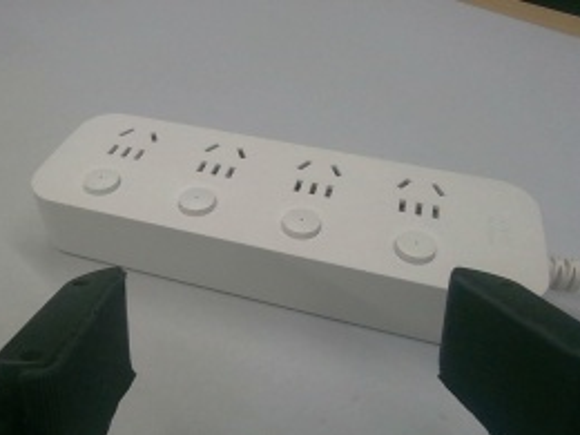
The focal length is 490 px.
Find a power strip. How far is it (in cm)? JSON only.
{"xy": [320, 230], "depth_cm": 18.1}
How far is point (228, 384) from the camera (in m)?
0.173
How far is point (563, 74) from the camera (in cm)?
32.7
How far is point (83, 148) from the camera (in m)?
0.216
